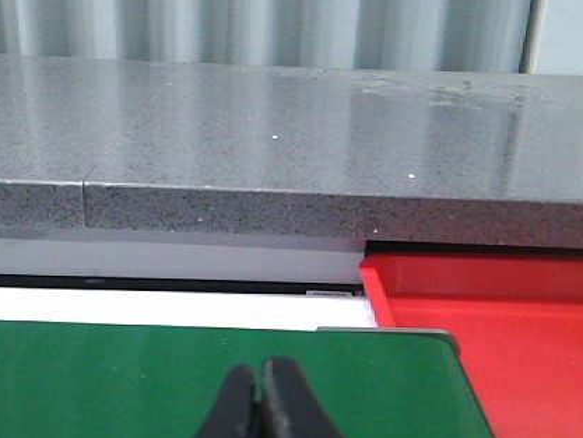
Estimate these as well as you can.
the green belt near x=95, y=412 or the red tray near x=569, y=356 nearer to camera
The green belt.

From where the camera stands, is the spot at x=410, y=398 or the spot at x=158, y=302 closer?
The spot at x=410, y=398.

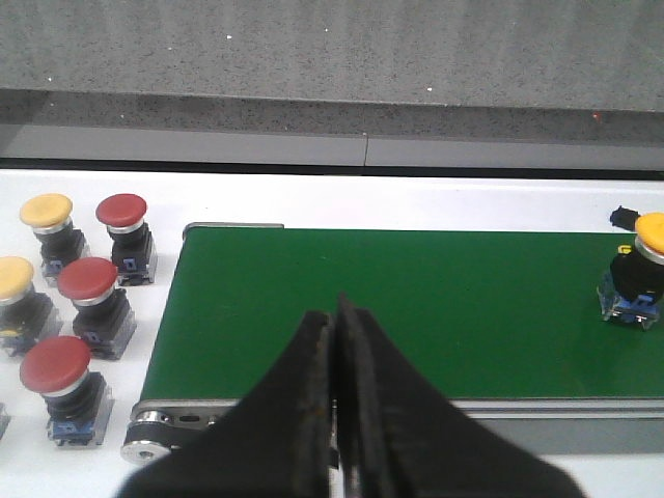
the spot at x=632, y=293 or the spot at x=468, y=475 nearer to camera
The spot at x=468, y=475.

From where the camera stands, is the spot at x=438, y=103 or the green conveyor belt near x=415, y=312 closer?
The green conveyor belt near x=415, y=312.

